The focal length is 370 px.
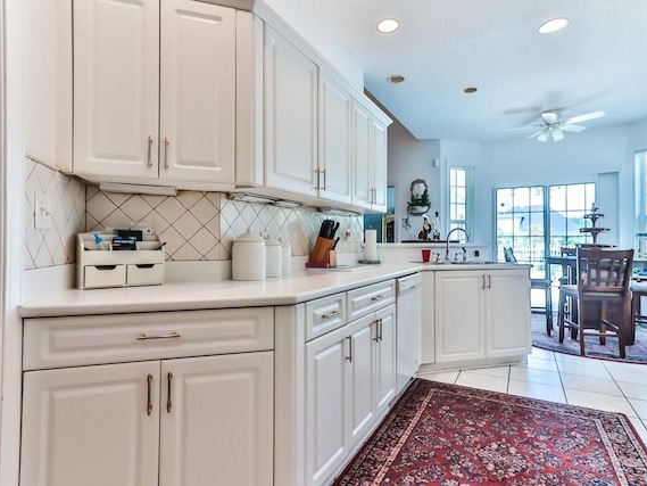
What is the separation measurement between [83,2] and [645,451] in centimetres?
332

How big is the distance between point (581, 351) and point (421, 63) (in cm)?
307

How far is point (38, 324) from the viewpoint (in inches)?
43.4

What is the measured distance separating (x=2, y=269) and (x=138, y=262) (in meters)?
0.59

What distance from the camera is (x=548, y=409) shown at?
2384 mm

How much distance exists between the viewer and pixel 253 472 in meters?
1.29

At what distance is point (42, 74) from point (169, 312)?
0.99 metres

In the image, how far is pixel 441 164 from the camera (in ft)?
19.8

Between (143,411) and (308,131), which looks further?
(308,131)

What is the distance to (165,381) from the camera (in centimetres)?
120

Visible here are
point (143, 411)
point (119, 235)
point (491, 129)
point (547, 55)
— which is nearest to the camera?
point (143, 411)

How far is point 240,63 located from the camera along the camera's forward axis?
68.9 inches

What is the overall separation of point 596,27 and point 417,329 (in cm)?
264

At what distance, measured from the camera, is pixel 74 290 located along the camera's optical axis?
58.5 inches

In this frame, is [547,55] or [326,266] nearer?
[326,266]

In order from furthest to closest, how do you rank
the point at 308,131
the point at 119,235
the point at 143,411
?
the point at 308,131, the point at 119,235, the point at 143,411

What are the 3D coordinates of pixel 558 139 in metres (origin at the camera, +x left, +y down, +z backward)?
(-3.05, -1.34, -4.83)

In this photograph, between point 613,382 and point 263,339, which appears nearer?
point 263,339

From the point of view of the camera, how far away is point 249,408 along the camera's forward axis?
130cm

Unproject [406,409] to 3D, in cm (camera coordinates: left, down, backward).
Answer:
(-53, 107, -239)

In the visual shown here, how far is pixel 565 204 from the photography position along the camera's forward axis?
231 inches

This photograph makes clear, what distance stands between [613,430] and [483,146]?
16.9ft

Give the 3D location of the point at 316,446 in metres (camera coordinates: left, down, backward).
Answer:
(0.03, 0.80, -1.46)
